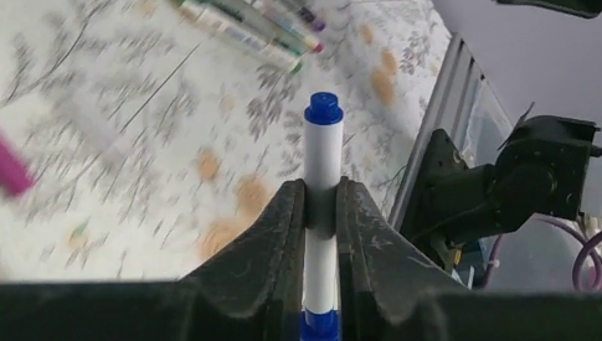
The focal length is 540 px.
### Is it point (x=60, y=254) or point (x=595, y=160) that's farther from the camera?
point (x=595, y=160)

### Which is further into the scene, point (x=581, y=181) or point (x=24, y=86)?
point (x=581, y=181)

### Looking at this photo, what's the depth of point (x=236, y=305) in mm?
68 mm

### Quick one: point (x=309, y=226) or point (x=516, y=199), which is farther out from the camera?
point (x=516, y=199)

